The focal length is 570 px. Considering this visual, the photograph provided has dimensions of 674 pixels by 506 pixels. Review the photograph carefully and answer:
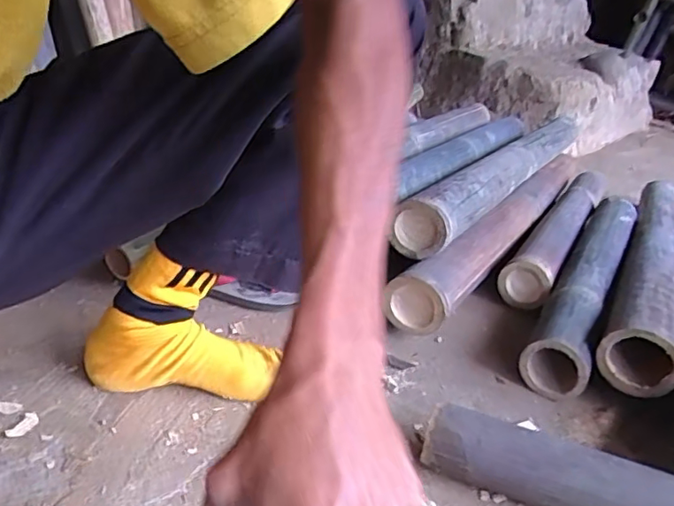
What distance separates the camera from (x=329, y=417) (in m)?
0.244

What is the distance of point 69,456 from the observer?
1.641 feet

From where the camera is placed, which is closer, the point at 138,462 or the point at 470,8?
the point at 138,462

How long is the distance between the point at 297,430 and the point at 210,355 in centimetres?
35.2

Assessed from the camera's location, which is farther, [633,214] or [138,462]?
[633,214]

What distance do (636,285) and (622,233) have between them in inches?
11.69

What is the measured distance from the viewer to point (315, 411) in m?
0.243

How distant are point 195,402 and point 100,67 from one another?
328mm

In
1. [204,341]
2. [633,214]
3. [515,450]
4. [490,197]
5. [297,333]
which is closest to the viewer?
[297,333]

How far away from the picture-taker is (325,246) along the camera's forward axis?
0.274 meters

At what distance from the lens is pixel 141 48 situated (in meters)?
0.424

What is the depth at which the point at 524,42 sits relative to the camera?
6.534 feet

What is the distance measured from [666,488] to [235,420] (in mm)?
380

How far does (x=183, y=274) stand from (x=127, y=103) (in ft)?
0.554

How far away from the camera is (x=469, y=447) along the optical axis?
1.632 feet

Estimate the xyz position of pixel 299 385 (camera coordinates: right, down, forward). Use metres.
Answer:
(-0.016, 0.057, 0.248)

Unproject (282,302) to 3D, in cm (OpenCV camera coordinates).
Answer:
(-6.9, 6.4, 72.9)

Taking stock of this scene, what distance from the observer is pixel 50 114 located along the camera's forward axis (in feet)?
1.362

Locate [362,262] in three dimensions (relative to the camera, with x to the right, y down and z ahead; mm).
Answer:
(12, 5, 281)

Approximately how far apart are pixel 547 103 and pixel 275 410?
5.256 ft

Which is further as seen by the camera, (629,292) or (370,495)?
(629,292)

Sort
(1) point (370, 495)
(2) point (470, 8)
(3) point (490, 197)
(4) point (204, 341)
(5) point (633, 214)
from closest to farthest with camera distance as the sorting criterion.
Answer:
(1) point (370, 495)
(4) point (204, 341)
(3) point (490, 197)
(5) point (633, 214)
(2) point (470, 8)

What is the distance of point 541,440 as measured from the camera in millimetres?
515
